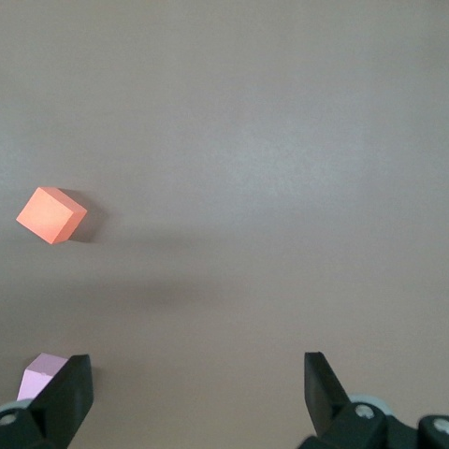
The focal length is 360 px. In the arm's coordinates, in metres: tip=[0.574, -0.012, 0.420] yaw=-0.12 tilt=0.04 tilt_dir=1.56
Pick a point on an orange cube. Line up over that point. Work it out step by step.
Orange cube: pixel (50, 215)
Where the gripper would land: (215, 243)
Error right in the image ≈ -0.234 m
Error up in the image ≈ 0.050 m
Image right, in the arm's axes = (cos(yaw), sin(yaw)) = (cos(-0.12), sin(-0.12)) = (0.993, -0.120)
Image up, in the arm's axes = (-sin(yaw), cos(yaw)) = (0.120, 0.993)
Move = error right × image right + error up × image up = -0.234 × (0.993, -0.120) + 0.050 × (0.120, 0.993) = (-0.226, 0.078) m
Goal = tip + move = (0.574, -0.012) + (-0.226, 0.078) = (0.348, 0.066) m
Length of the move = √((-0.226)² + 0.078²) = 0.239 m
Lined up to begin with (within 0.02 m)? 0.239 ≥ 0.02, so no
